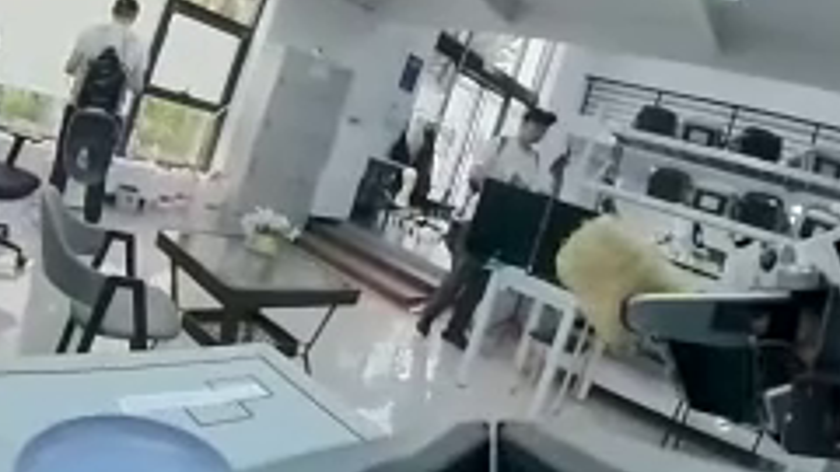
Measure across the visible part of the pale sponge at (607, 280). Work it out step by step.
Actual size ≈ 6.6 cm
Edges: (578, 304), (655, 244)
Size in pixels = √((655 − 578)² + (304 − 244)²) = 98 px
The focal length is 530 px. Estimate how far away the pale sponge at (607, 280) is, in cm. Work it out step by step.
Distance = focal length × actual size / size in pixels = 530 × 6.6 / 98 = 35.7 cm
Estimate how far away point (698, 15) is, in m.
3.69
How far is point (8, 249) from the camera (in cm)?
234.8
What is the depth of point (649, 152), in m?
3.77
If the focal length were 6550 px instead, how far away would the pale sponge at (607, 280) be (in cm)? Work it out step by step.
Distance = focal length × actual size / size in pixels = 6550 × 6.6 / 98 = 441.1 cm
